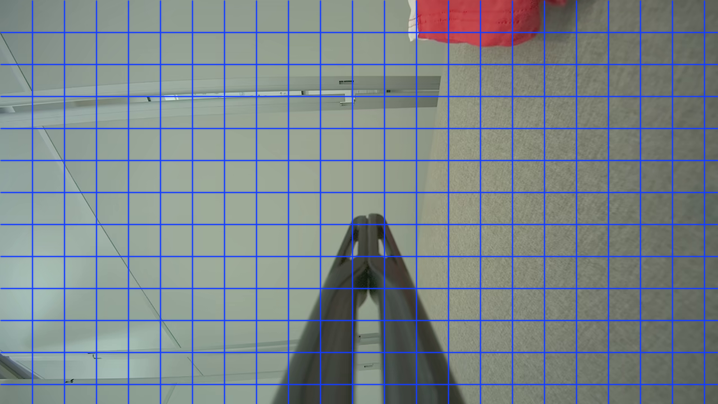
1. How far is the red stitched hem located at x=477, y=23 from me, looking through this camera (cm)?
16.4 cm, roughly.
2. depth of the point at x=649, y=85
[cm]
The camera is 10.8 cm from the point at x=649, y=85.
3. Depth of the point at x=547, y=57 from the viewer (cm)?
16.3 cm.
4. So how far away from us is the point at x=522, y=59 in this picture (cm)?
That's 18.5 cm.
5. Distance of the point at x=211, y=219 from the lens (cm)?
Estimated at 83.0 cm.
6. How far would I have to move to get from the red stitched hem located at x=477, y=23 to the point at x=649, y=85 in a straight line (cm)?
Close to 9.5 cm.
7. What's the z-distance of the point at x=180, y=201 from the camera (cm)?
Somewhere near 78.9 cm.
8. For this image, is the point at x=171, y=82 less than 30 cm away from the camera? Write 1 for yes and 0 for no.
0
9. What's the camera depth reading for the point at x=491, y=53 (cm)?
The depth is 22.5 cm.
